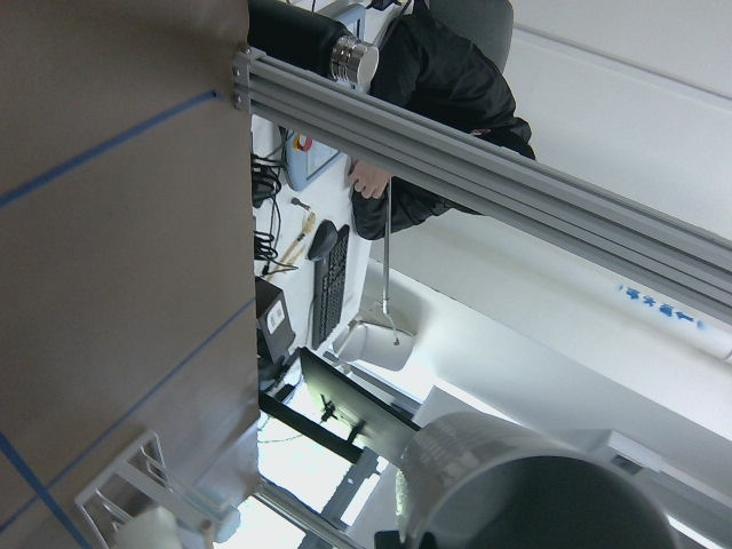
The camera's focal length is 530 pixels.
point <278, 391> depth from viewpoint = 151.8 centimetres
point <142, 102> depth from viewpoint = 50.1 centimetres
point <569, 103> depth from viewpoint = 233.9 centimetres
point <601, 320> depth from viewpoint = 241.6 centimetres
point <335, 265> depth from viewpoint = 143.4 centimetres
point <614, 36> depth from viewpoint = 209.3 centimetres
